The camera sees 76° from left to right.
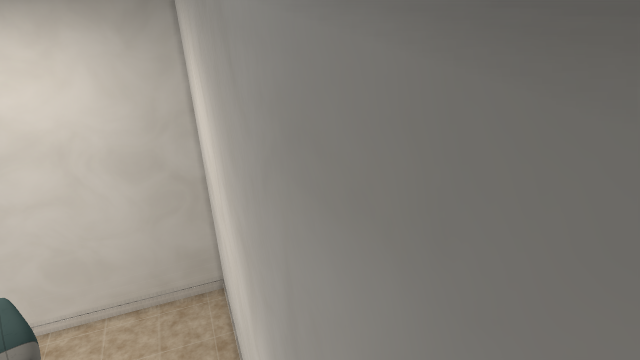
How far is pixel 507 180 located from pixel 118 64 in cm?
286.8

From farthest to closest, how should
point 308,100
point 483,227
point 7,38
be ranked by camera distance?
point 7,38 → point 308,100 → point 483,227

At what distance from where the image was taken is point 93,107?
2633 millimetres

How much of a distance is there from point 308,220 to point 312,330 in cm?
15.9

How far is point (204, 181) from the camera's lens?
311.6 cm

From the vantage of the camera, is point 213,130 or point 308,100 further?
point 213,130

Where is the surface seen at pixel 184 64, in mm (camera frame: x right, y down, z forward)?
(-895, -763, 2710)

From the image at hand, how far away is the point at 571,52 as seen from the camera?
110mm

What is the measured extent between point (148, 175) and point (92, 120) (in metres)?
0.516

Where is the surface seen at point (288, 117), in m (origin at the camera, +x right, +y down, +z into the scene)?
(-0.031, -0.062, 0.409)

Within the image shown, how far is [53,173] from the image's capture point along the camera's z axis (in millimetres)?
2721

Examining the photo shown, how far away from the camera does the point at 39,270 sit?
2.972 metres

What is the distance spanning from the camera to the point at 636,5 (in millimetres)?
93

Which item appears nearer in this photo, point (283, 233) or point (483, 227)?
point (483, 227)

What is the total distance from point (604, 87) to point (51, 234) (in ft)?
11.265

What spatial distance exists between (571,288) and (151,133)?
9.825 ft

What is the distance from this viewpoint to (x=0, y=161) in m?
2.583

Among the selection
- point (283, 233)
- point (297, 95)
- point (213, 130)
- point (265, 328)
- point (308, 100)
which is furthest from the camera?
point (213, 130)

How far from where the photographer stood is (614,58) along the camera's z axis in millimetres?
100

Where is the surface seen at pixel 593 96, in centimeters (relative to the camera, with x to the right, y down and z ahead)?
(7.1, -2.2, 10.6)

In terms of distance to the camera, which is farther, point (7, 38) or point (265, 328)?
point (7, 38)

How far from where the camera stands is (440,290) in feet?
0.642

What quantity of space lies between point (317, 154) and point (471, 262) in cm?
19.2
